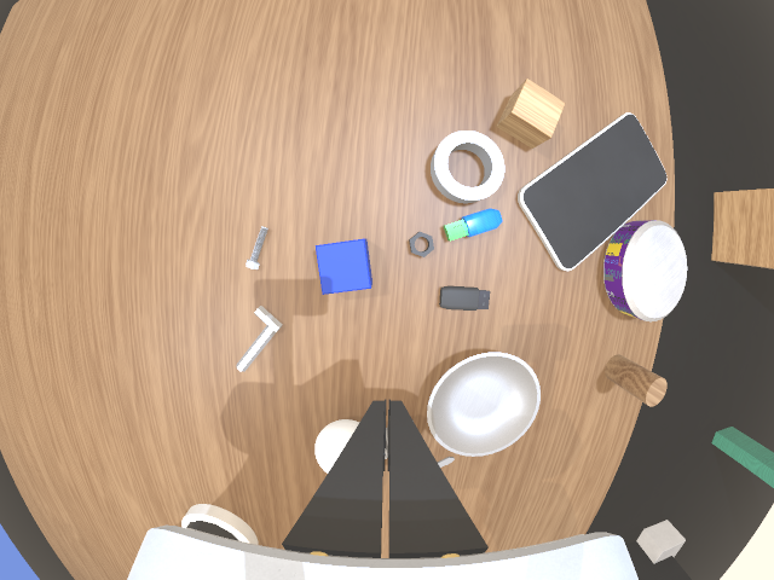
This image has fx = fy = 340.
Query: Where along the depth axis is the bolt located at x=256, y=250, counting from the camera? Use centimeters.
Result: 23.5 centimeters
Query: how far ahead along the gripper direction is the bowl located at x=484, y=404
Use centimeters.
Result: 8.5 centimeters
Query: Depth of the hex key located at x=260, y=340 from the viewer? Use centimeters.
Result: 24.4 centimeters
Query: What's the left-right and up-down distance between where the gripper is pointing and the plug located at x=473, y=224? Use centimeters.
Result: 5.9 centimeters right, then 5.4 centimeters up
